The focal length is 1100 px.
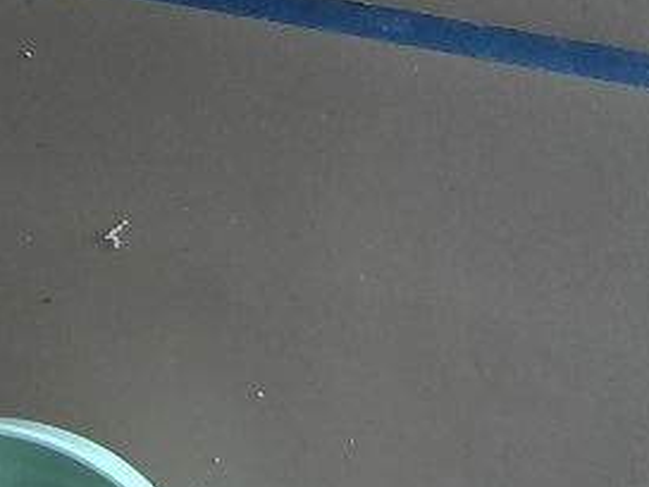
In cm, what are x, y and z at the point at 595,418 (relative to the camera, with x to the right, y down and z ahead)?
(8.1, 5.3, 33.7)

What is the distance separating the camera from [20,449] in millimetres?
321

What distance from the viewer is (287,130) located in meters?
0.332

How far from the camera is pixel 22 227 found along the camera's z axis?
13.33 inches

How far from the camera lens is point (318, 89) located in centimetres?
33.0

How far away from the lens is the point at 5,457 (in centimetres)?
32.4

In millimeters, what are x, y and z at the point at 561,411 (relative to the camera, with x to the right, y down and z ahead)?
(71, 51, 337)

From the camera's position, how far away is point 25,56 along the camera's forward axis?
0.333 meters

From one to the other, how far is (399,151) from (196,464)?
116 mm

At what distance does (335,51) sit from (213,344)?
0.097 meters

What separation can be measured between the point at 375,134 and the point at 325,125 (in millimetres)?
15

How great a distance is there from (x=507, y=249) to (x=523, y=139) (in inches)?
1.31

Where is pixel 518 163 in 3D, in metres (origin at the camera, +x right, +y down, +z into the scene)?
(0.058, -0.024, 0.330)

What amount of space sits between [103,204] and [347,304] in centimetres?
8.1

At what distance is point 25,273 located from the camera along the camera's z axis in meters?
0.340

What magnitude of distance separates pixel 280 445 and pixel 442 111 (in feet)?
0.373

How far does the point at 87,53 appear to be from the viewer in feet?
1.089

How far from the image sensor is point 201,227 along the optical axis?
0.336 meters
